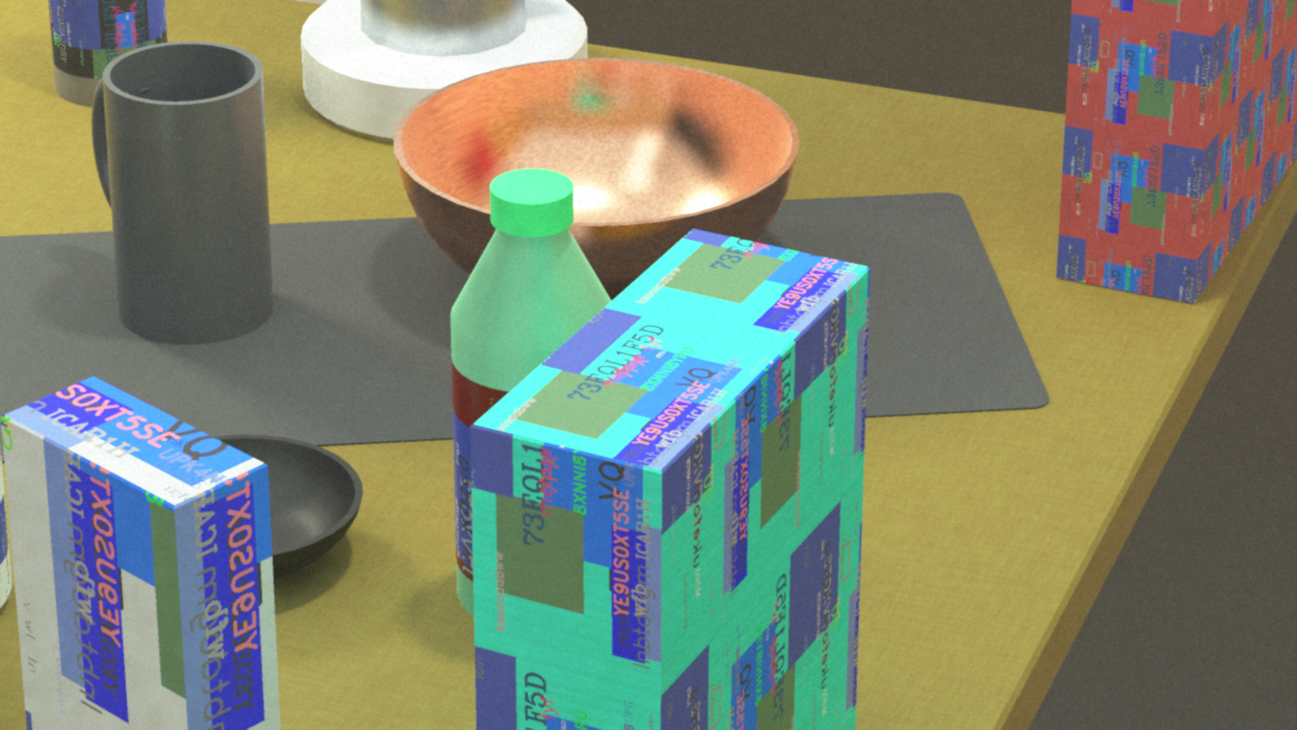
1. Kindly provide the distance between the bowl at (609, 152) and the mug at (186, 190). Use meters. Use a full sentence.
The direct distance between the bowl at (609, 152) and the mug at (186, 190) works out to 0.22 meters.
2. Which is nearest the camera out of the spot at pixel (1146, 185) and the spot at pixel (535, 434)? Use a full sentence.
In the comparison between the spot at pixel (1146, 185) and the spot at pixel (535, 434), the closer to the camera is the spot at pixel (535, 434).
3. depth check: the bowl at (609, 152) vs the spot at pixel (753, 476), which is farther
Use a full sentence.
When the bowl at (609, 152) and the spot at pixel (753, 476) are compared by camera distance, the farther is the bowl at (609, 152).
4. Need depth of the mug at (186, 190) from the camera. Use meters. Use a full sentence.
Judging by eye, the mug at (186, 190) is 1.63 meters from the camera.
5. Which of these two is further from the camera: the spot at pixel (1072, 164), the spot at pixel (463, 674)? Use a full sentence.
Between the spot at pixel (1072, 164) and the spot at pixel (463, 674), the object deeper in the scene is the spot at pixel (1072, 164).
